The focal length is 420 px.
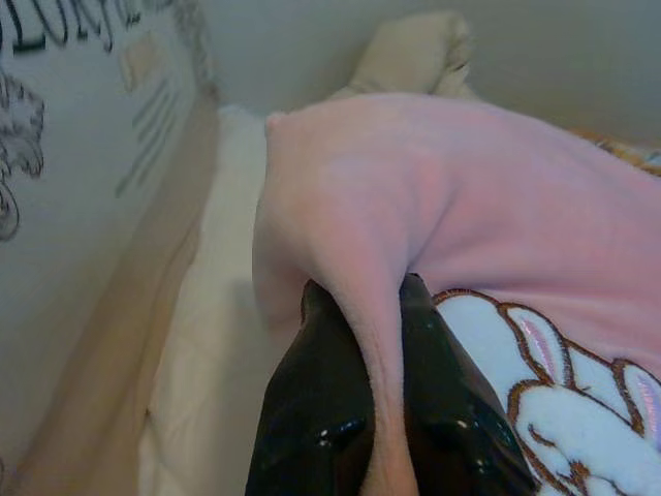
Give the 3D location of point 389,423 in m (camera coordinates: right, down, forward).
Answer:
(0.008, 0.025, 0.060)

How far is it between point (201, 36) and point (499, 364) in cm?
96.7

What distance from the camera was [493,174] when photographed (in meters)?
0.133

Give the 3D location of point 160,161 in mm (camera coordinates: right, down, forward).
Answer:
(-190, -95, 456)

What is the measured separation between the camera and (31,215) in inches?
8.77

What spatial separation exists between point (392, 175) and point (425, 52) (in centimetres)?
98.8

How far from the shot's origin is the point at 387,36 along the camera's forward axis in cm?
101.0

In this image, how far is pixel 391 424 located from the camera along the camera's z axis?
2.35 inches

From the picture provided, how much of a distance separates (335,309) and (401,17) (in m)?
1.149

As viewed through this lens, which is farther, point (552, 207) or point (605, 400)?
point (552, 207)

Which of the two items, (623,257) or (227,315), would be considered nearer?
(623,257)

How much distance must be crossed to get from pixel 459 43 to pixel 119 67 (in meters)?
0.859

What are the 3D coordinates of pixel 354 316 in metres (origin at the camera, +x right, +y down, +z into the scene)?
(0.003, 0.011, 0.066)

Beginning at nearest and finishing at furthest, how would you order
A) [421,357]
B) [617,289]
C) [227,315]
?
[421,357] → [617,289] → [227,315]

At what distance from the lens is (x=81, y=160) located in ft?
0.905

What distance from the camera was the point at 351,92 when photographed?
1.014 metres

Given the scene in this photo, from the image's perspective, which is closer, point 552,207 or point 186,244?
point 552,207

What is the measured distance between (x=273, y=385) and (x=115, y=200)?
31.7cm

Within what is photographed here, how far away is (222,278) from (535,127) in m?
0.397

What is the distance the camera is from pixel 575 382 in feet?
0.338

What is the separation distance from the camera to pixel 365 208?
8.9 centimetres

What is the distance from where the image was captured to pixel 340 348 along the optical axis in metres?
0.064

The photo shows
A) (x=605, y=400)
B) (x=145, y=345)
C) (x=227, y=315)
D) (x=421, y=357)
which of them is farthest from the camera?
(x=227, y=315)
